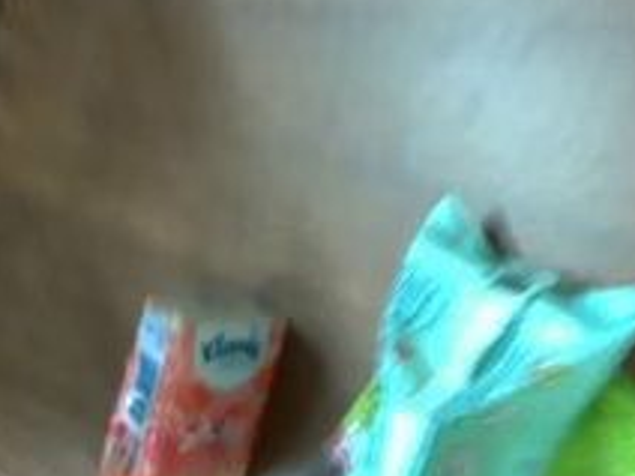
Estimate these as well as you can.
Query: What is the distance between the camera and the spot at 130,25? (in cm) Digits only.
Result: 44.6
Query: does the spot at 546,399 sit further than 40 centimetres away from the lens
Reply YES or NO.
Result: NO.
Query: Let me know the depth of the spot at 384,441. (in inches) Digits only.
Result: 10.7
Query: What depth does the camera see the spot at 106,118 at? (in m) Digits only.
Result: 0.452
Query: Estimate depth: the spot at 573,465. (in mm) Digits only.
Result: 276
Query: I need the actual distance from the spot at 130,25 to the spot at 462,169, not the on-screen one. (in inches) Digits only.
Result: 7.6
